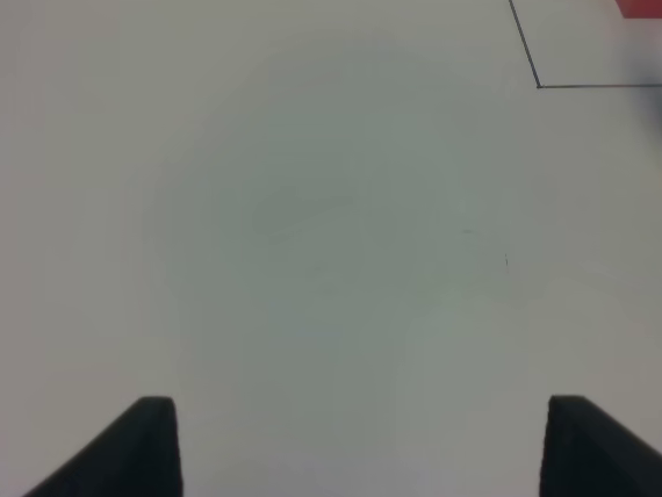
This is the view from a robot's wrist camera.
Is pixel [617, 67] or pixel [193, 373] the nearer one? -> pixel [193, 373]
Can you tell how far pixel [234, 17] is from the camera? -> approx. 54.3 cm
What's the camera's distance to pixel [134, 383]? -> approx. 36.9 cm
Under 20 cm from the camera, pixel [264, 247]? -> no
